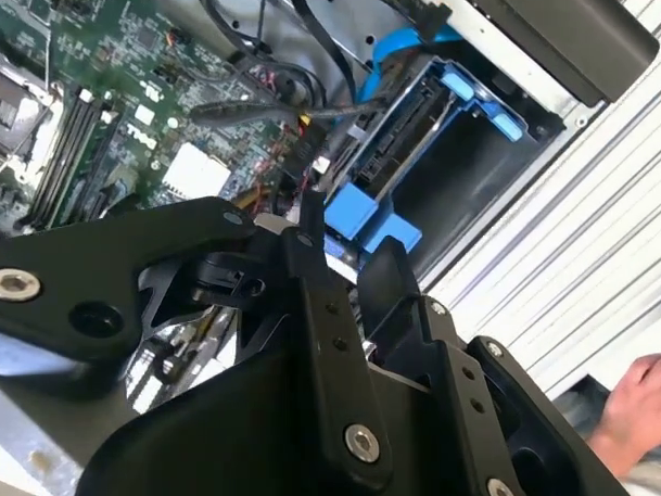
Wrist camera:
[request] Depth estimate for the point at (614,56), please. Measure in inches. A rough figure will do.
[reply] approximately 7 inches
[request] I want to know how far the point at (67,48) is from the camera. Measure in inches. A rough figure will do.
[reply] approximately 13 inches
[request] Estimate depth: the point at (168,36). Measure in inches. A rough figure will do.
[reply] approximately 12 inches
